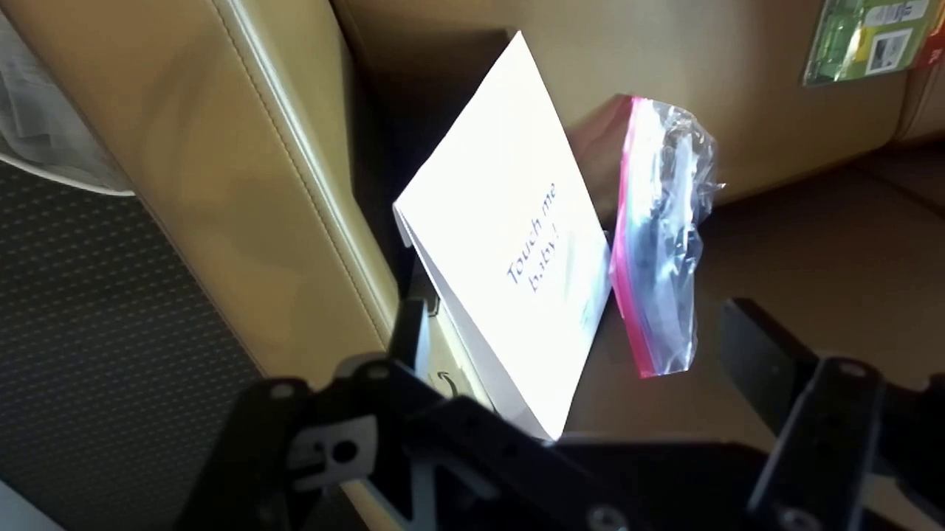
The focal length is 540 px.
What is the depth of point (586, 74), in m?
0.49
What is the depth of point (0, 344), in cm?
115.8
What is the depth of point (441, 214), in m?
0.37
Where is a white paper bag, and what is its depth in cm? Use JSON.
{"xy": [502, 214], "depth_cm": 43.1}
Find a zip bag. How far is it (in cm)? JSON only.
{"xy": [665, 243], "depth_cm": 54.5}
